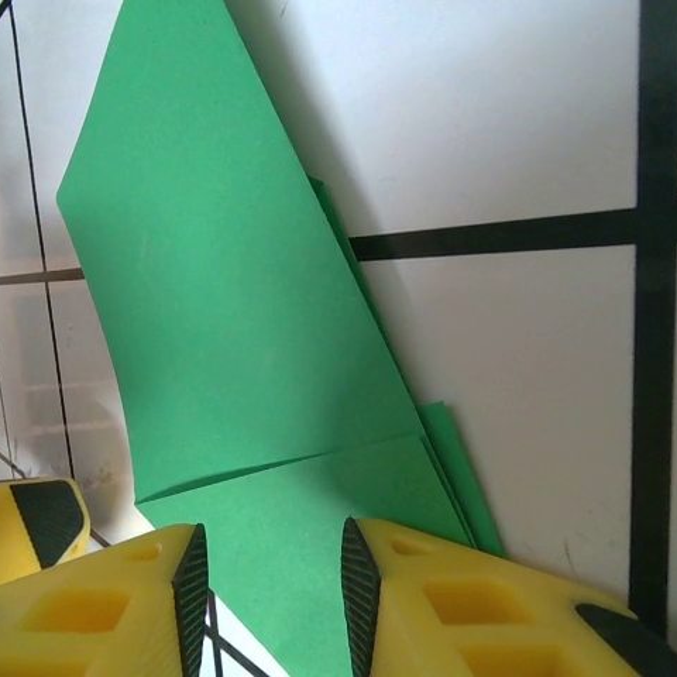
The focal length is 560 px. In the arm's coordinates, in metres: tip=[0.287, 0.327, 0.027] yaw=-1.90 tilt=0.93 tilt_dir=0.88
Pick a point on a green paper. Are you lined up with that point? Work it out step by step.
Green paper: pixel (272, 522)
Going straight down, the gripper lands at: (332, 525)
Offset right in the picture ≈ -0.017 m
Offset up in the picture ≈ -0.006 m
Picture right, in the arm's axes = (cos(yaw), sin(yaw)) = (cos(-1.90), sin(-1.90)) = (-0.323, -0.946)
Picture up, in the arm's axes = (-sin(yaw), cos(yaw)) = (0.946, -0.323)
Move = offset right · picture right + offset up · picture up = -0.017 · (-0.323, -0.946) + (-0.006) · (0.946, -0.323) = (0.000, 0.018) m
Goal = tip + move = (0.287, 0.327) + (0.000, 0.018) = (0.287, 0.345) m
Distance to move = √(0.000² + 0.018²) = 0.018 m
Lined up (within 0.02 m)? 0.018 < 0.02, so yes
